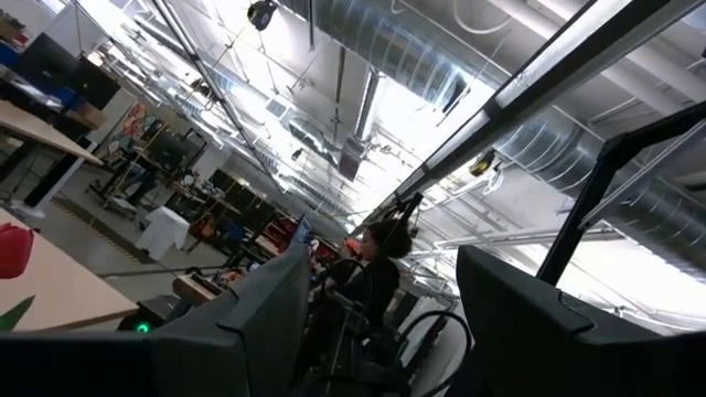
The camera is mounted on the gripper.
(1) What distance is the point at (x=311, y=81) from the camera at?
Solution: Roughly 13.8 ft
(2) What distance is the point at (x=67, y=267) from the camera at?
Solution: Roughly 3.5 ft
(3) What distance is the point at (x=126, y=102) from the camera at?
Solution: Roughly 16.3 ft
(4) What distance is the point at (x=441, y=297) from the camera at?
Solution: Roughly 16.6 ft
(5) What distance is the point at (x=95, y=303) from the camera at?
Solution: Roughly 3.2 ft
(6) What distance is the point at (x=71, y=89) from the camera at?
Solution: Roughly 11.6 ft
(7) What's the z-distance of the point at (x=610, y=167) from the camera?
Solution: Roughly 2.6 ft
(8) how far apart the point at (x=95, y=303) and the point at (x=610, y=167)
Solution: Roughly 4.4 ft
